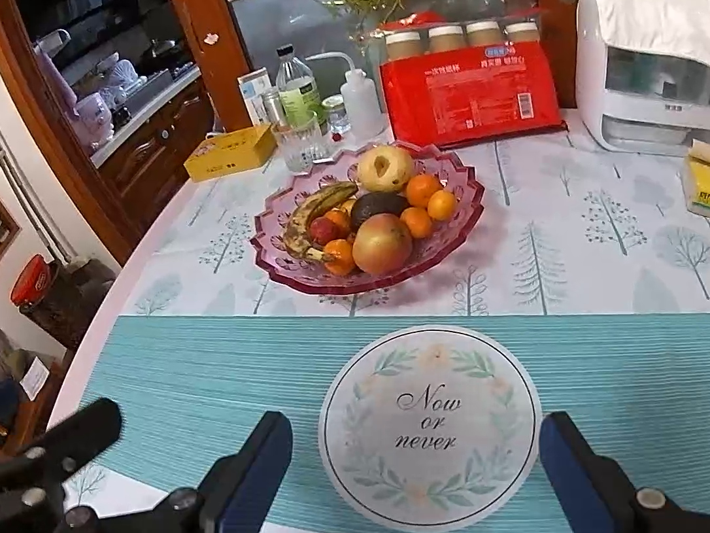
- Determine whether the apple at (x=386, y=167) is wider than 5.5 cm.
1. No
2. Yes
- 2
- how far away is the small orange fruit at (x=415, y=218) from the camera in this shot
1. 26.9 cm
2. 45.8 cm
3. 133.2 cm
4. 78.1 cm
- 2
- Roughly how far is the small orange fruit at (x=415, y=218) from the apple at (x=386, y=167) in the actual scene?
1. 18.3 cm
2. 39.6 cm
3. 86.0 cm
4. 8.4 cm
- 4
